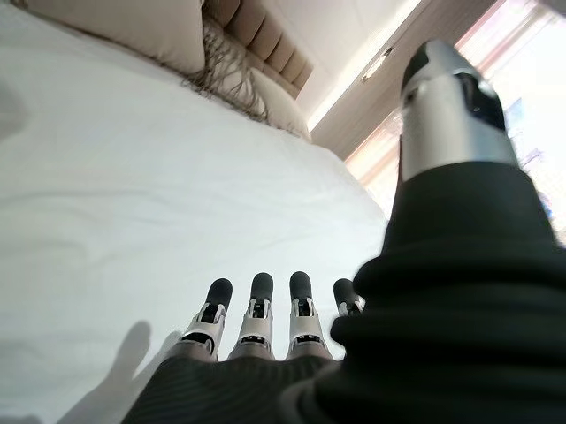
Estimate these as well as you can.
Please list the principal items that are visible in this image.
Robotic hand, white bedding, pillows, padded headboard, window
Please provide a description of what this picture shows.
A robotic hand with silver and black fingers is held over a bed with a white covering, with pillows and a padded headboard beyond it and a bright window to the right.
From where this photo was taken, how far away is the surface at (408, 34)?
roughly 2.23 meters
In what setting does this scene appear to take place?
A bedroom, over a bed
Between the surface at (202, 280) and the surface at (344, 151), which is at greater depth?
the surface at (344, 151)
